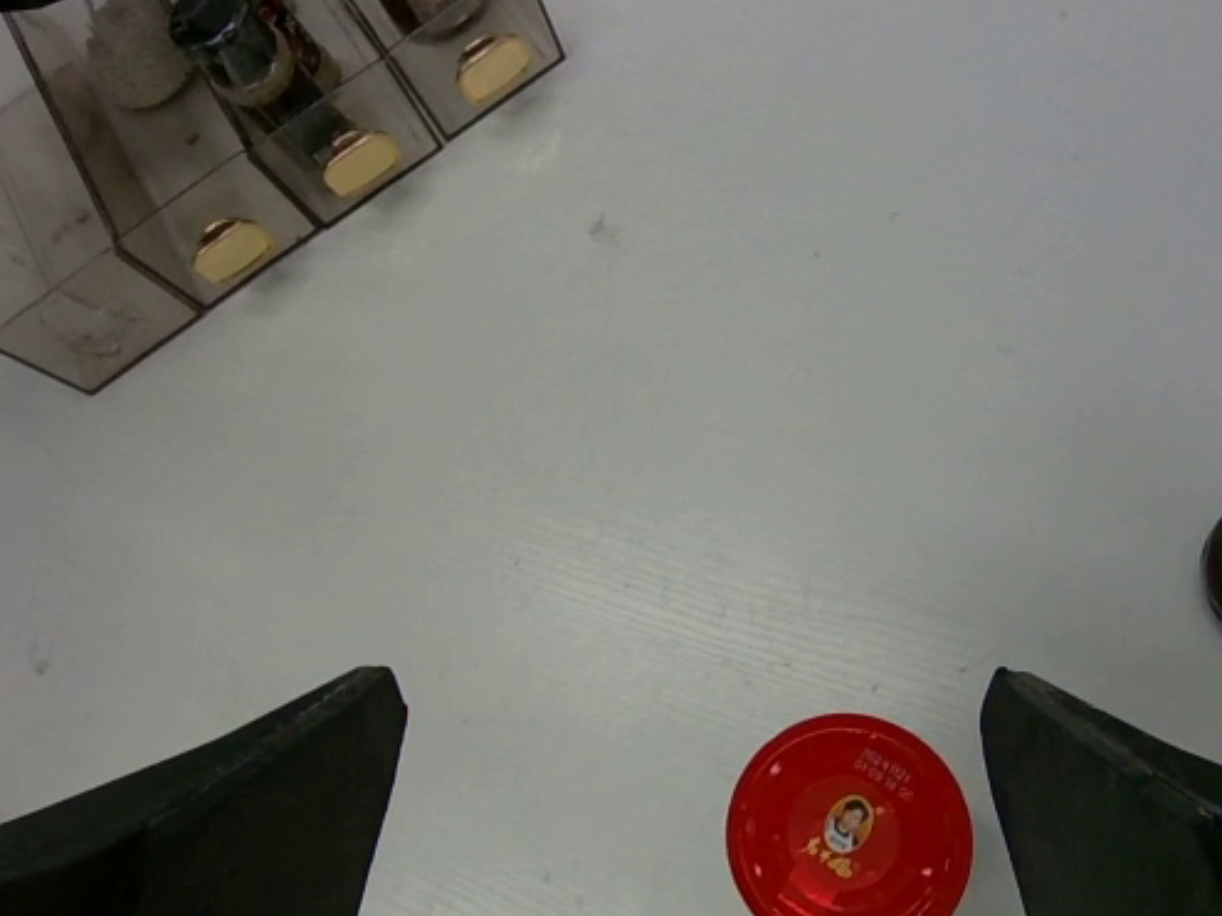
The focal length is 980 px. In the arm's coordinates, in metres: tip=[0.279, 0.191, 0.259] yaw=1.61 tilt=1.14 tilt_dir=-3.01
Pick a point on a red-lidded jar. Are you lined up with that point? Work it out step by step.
Red-lidded jar: pixel (850, 838)
Where the gripper would land, going straight down: (783, 749)
Offset right in the picture: about 0.017 m
Offset up in the picture: about -0.023 m
Picture right, in the arm's axes = (cos(yaw), sin(yaw)) = (cos(1.61), sin(1.61)) = (-0.039, 0.999)
Picture up, in the arm's axes = (-sin(yaw), cos(yaw)) = (-0.999, -0.039)
Move = offset right * picture right + offset up * picture up = 0.017 * (-0.039, 0.999) + (-0.023) * (-0.999, -0.039) = (0.022, 0.018) m
Target = tip + move = (0.279, 0.191) + (0.022, 0.018) = (0.301, 0.209) m
Distance to move = sqrt(0.022^2 + 0.018^2) = 0.028 m
Lined up (within 0.02 m)? 0.028 >= 0.02, so no
